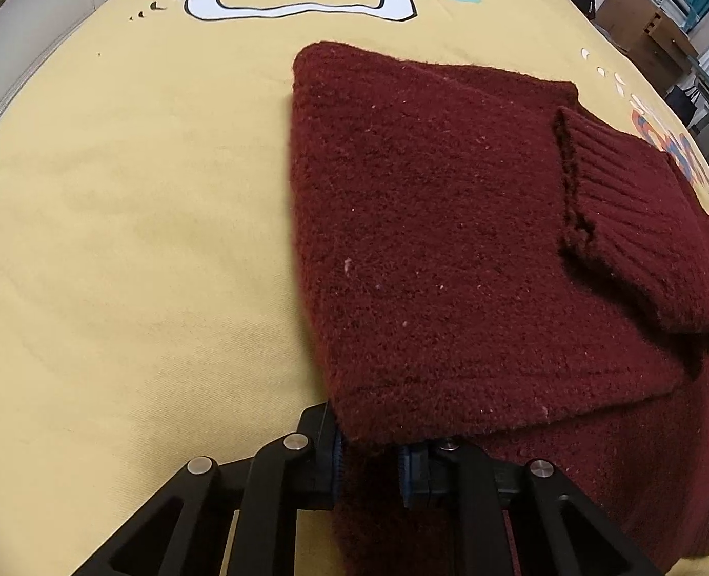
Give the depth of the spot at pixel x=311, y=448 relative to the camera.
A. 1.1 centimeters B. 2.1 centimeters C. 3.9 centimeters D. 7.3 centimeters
D. 7.3 centimeters

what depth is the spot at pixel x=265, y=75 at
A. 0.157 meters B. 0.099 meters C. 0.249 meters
A. 0.157 meters

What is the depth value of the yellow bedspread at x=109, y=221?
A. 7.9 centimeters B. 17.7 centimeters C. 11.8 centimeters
C. 11.8 centimeters

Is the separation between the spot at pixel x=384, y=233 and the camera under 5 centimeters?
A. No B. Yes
A. No

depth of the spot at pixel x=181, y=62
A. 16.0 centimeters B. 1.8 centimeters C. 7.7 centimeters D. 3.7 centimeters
A. 16.0 centimeters

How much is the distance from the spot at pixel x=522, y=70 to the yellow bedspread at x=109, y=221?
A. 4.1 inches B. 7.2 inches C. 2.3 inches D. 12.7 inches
D. 12.7 inches

